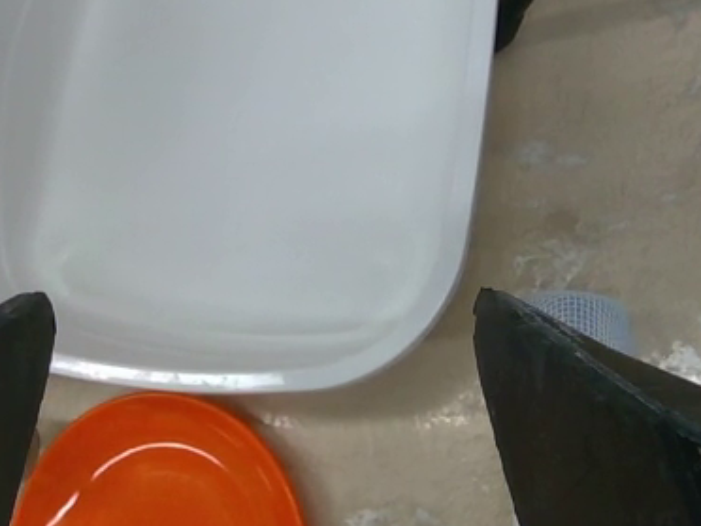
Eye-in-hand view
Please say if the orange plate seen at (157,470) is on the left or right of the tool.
Left.
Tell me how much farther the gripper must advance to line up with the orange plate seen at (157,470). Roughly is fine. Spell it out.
Forty-nine millimetres.
